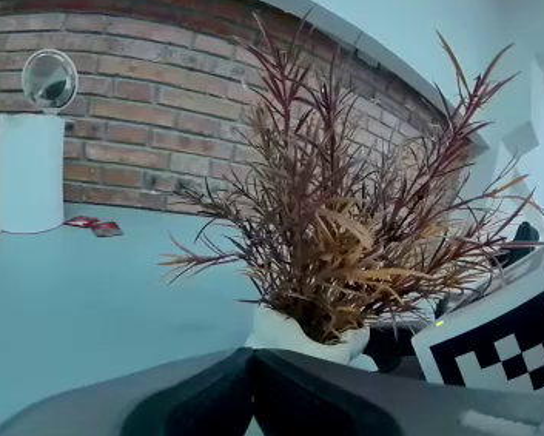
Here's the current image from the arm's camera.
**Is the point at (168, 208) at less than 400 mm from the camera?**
No

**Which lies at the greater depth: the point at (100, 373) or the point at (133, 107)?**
point at (133, 107)

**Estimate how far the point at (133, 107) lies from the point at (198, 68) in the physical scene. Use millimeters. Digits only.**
203

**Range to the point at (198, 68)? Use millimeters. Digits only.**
564

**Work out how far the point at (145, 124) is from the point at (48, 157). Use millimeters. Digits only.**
285

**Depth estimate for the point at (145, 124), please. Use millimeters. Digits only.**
548

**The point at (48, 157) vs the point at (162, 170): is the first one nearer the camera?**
Yes

